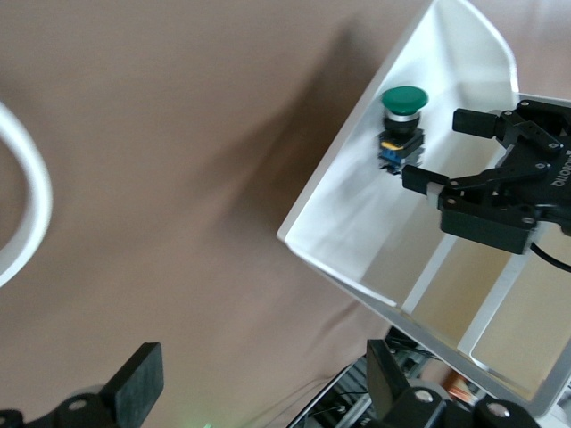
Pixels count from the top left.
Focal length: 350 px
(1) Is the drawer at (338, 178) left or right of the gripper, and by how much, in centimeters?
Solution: Maybe 6cm to the right.
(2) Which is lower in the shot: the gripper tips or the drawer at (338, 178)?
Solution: In the shot, the gripper tips appear lower than the drawer at (338, 178).
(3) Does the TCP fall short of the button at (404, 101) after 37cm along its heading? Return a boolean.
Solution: False
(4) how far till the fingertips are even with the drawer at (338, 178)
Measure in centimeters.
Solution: 16cm.
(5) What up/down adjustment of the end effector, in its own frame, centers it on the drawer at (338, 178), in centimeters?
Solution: Move the gripper 8cm up.
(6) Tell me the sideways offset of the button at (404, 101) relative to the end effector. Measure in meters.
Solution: Roughly 0.11m to the right.
